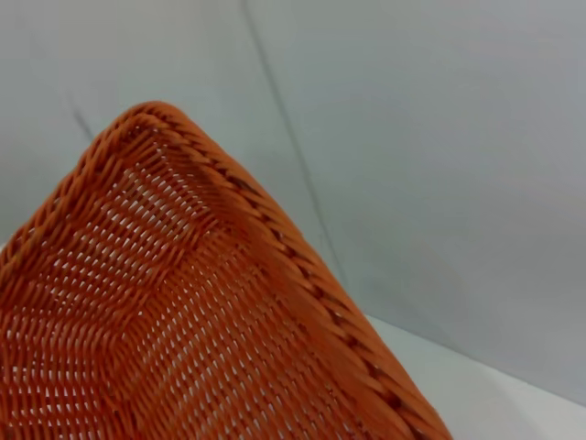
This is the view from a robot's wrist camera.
1. Can you see whether point x=549, y=93 or point x=549, y=377 is farther from the camera?
1: point x=549, y=93
2: point x=549, y=377
2: point x=549, y=377
2. Can you see whether point x=549, y=390 or point x=489, y=192 is farther from the camera?
1: point x=489, y=192
2: point x=549, y=390
2: point x=549, y=390
3. Can you see whether point x=562, y=314 or point x=417, y=307 is farther from the camera?
1: point x=562, y=314
2: point x=417, y=307
2: point x=417, y=307
4. Depth of point x=352, y=54 from the viewer?
1: 94.0 cm
2: 29.9 cm
3: 16.9 cm
4: 53.0 cm
2: 29.9 cm
5. Let me check the distance from point x=489, y=192 to point x=549, y=390.
1: 8.3 cm
2: 16.5 cm
3: 65.7 cm
4: 32.9 cm
2: 16.5 cm
